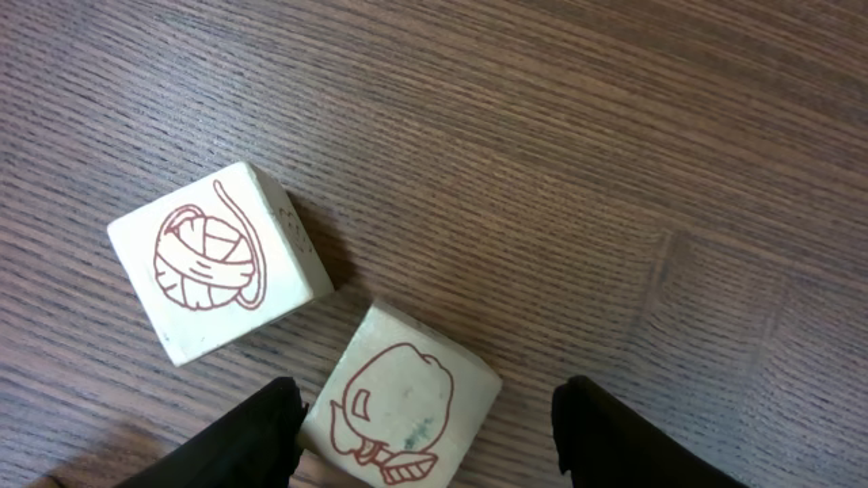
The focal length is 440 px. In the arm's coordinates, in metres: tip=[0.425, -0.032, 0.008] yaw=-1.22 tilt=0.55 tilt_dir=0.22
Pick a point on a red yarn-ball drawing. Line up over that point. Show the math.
Red yarn-ball drawing: pixel (219, 265)
Going straight down, the gripper lands at: (430, 400)
Error right in the image ≈ -0.041 m
Error up in the image ≈ 0.028 m
Image right, in the arm's axes = (cos(yaw), sin(yaw)) = (cos(-1.22), sin(-1.22)) = (0.344, -0.939)
Image up, in the arm's axes = (-sin(yaw), cos(yaw)) = (0.939, 0.344)
Move = error right * image right + error up * image up = -0.041 * (0.344, -0.939) + 0.028 * (0.939, 0.344) = (0.012, 0.048) m
Target = tip + move = (0.425, -0.032) + (0.012, 0.048) = (0.437, 0.016) m
Length of the move = sqrt(0.012^2 + 0.048^2) = 0.049 m
Lined up already (within 0.02 m)? 0.049 >= 0.02, so no
